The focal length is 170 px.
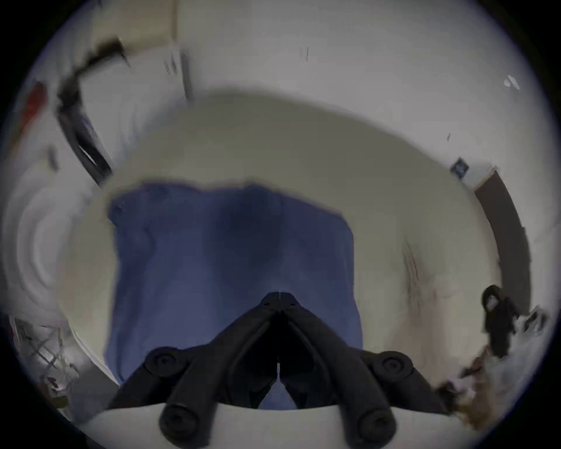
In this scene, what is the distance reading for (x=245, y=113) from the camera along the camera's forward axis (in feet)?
1.634

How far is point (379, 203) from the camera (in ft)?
1.210

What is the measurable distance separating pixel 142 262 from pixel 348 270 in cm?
36.1

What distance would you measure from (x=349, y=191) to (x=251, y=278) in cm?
29.2

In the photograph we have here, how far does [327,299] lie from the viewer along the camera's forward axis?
0.243 metres

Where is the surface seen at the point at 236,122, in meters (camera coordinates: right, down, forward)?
(-0.143, -0.335, 0.459)

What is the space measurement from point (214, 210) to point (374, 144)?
0.619 meters

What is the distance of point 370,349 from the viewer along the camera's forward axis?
0.706ft

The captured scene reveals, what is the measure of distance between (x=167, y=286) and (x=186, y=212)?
0.132 m

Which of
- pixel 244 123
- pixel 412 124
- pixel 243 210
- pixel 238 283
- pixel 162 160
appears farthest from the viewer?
pixel 412 124

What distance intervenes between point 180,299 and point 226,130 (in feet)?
1.481

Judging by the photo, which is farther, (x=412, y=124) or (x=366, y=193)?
(x=412, y=124)

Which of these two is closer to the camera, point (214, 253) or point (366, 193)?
point (214, 253)

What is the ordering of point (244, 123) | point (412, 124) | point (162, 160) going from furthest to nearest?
1. point (412, 124)
2. point (244, 123)
3. point (162, 160)

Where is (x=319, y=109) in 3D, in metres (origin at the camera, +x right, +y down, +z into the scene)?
(0.178, -0.535, 0.630)

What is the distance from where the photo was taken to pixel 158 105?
0.487m

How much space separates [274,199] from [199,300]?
0.219m

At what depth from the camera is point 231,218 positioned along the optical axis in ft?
0.912

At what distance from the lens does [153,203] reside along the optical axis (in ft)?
0.862

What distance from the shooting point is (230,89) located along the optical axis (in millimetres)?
649

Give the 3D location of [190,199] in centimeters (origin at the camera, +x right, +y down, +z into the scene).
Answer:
(-16.9, -4.8, 28.1)

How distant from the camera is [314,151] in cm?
42.4

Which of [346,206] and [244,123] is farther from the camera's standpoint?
[244,123]
